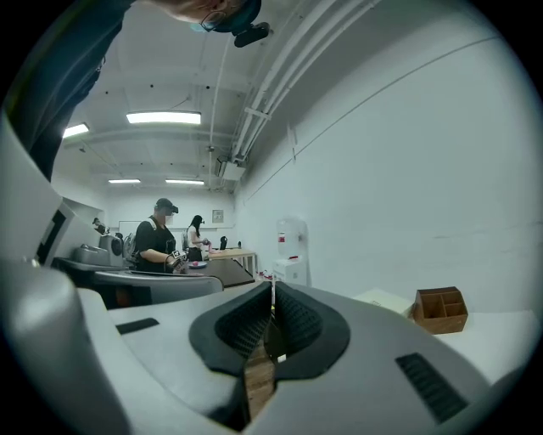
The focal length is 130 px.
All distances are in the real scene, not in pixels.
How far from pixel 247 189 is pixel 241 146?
1.49 meters

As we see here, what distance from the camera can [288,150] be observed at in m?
1.75

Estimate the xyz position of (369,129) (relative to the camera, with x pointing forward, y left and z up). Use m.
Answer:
(0.725, -0.744, 0.665)

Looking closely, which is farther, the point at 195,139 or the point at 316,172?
the point at 195,139

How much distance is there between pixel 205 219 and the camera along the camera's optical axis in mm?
5019

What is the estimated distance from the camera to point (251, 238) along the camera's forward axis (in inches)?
129.60

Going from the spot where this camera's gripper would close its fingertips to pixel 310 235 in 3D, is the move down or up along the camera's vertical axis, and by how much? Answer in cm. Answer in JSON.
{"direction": "down", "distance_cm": 15.9}

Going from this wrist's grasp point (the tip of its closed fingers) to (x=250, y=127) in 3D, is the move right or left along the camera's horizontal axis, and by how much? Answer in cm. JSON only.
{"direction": "left", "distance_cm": 36.1}

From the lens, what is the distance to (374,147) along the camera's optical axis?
0.72 meters

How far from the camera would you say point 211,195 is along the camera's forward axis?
5.22 meters

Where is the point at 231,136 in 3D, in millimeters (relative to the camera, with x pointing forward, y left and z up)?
(2743, 1005, 1952)

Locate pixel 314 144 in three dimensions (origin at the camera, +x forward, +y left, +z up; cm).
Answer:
(128.8, -47.0, 80.3)

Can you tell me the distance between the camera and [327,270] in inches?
44.32

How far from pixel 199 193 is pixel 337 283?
566.1 cm

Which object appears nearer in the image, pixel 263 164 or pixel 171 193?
pixel 263 164

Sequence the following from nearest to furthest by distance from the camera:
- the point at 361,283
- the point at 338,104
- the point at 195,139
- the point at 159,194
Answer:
the point at 361,283 → the point at 338,104 → the point at 195,139 → the point at 159,194

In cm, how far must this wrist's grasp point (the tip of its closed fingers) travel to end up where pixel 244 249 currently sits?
388.4

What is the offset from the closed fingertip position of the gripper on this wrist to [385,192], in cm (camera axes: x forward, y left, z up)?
(57.6, -76.3, 21.3)

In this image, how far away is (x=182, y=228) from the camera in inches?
178.78

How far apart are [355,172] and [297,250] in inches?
38.41

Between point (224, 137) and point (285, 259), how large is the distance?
10.248 feet

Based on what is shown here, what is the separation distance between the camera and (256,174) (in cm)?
297.2

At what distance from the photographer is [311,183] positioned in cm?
134.9

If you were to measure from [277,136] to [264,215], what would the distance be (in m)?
1.50

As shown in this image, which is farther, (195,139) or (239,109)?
(195,139)

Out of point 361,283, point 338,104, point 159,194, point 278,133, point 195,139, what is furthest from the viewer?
point 159,194

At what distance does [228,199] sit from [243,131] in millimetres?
4069
